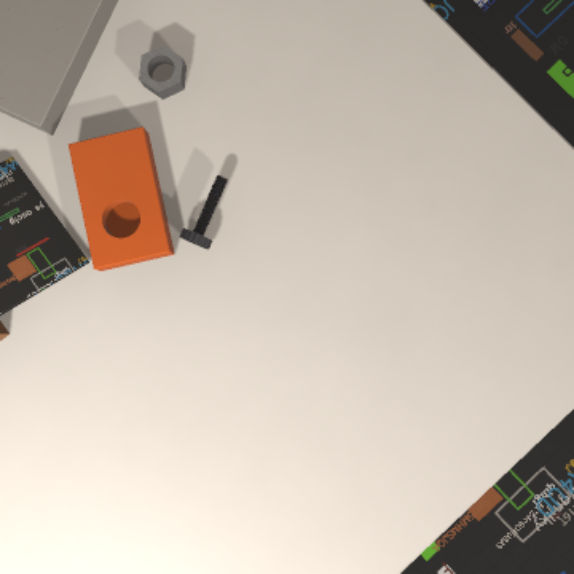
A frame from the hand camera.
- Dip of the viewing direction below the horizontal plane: 86 deg
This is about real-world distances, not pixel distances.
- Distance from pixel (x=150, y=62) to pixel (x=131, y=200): 9 cm
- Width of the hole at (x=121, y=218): 2 cm
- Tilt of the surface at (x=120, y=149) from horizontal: 0 deg
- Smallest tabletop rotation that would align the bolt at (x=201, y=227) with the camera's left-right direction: 67 deg
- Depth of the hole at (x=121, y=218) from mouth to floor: 1 cm
